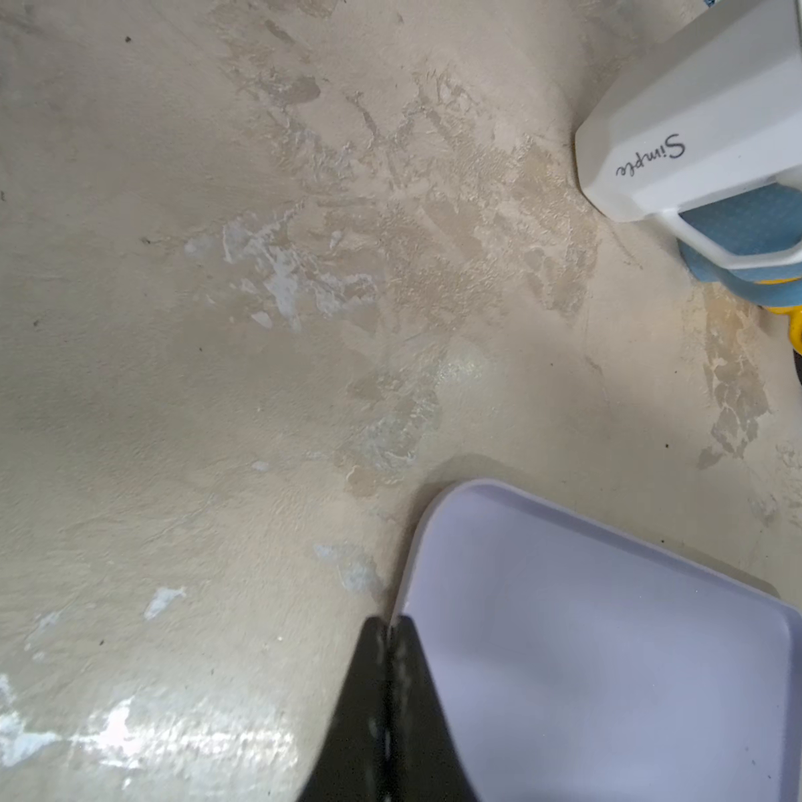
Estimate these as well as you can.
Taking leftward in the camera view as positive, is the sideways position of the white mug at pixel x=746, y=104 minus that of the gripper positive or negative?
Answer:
negative
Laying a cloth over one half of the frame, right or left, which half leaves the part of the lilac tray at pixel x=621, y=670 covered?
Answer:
right
